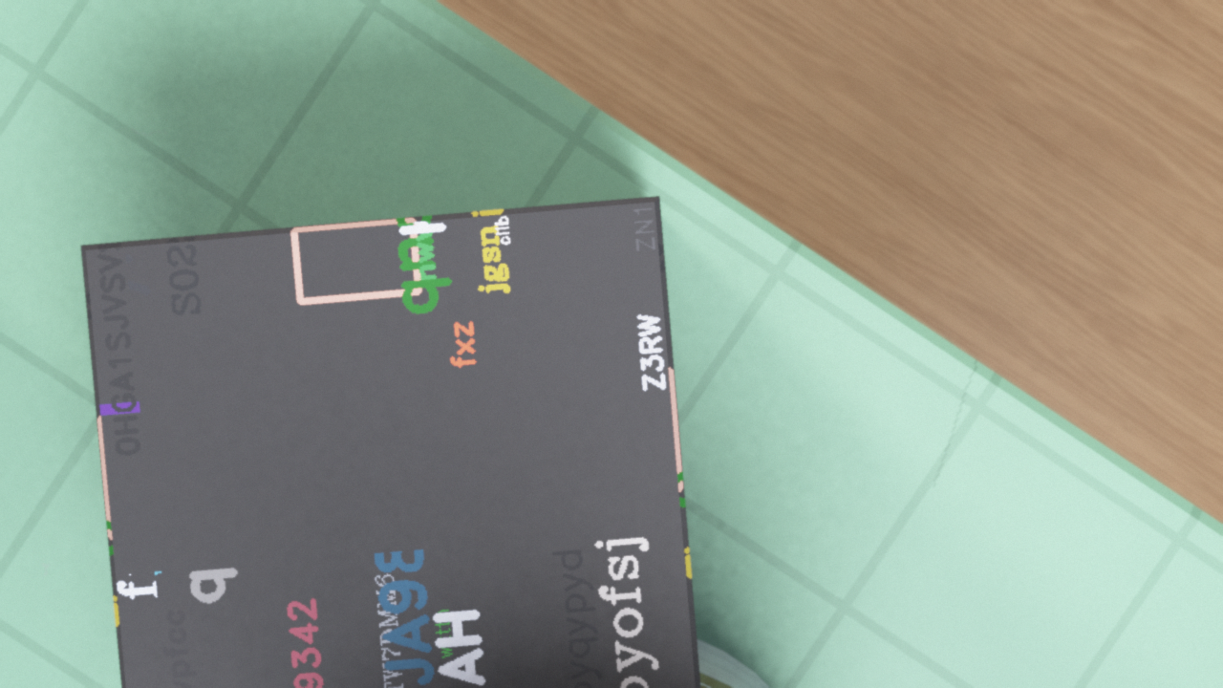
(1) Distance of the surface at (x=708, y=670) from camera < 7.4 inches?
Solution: No
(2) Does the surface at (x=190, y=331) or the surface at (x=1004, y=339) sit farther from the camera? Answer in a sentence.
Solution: Of the surface at (x=190, y=331) and the surface at (x=1004, y=339), the one with the larger depth is the surface at (x=1004, y=339).
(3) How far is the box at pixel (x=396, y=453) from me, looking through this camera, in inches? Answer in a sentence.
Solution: Along the camera's viewing axis, the box at pixel (x=396, y=453) is 14.6 inches out.
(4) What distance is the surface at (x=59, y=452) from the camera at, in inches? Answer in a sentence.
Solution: Measured from the camera, the surface at (x=59, y=452) is 19.3 inches away.
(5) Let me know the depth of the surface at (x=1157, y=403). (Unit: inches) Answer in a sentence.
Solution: The surface at (x=1157, y=403) sits 55.7 inches from the camera.
